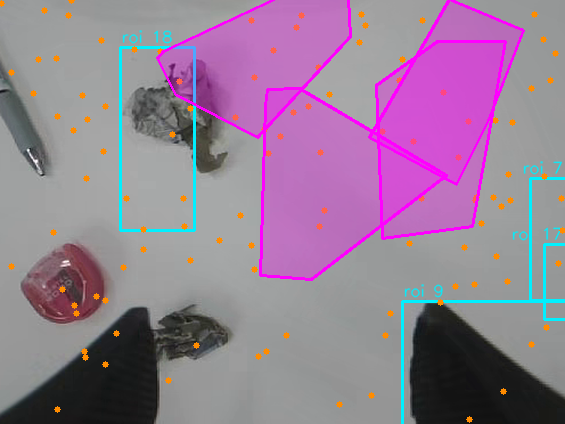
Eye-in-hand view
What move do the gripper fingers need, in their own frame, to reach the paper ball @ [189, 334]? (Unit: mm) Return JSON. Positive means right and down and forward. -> {"right_mm": -46, "down_mm": 114, "forward_mm": 145}
